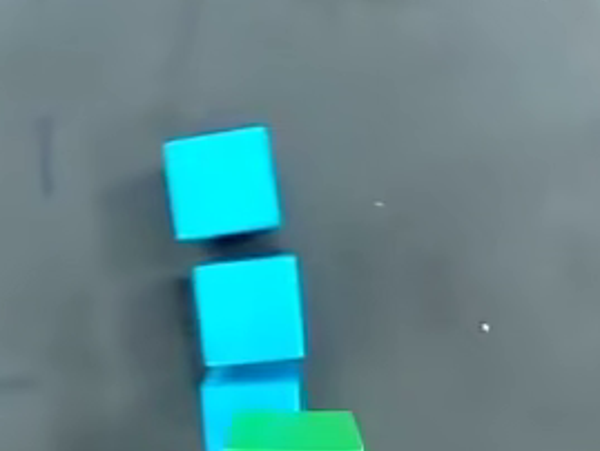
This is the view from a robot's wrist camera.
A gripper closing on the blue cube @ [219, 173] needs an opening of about 3.2 centimetres.
